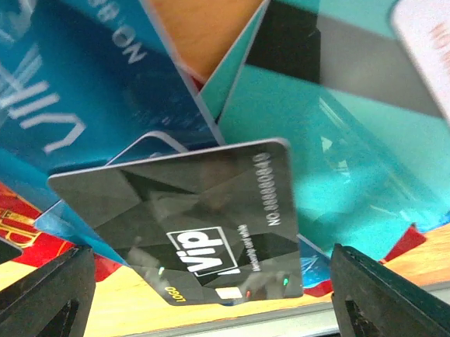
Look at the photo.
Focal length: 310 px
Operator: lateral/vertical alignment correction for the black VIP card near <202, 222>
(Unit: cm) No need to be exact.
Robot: left: 0cm / up: 2cm
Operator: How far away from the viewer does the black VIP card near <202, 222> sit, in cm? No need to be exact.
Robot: 8cm
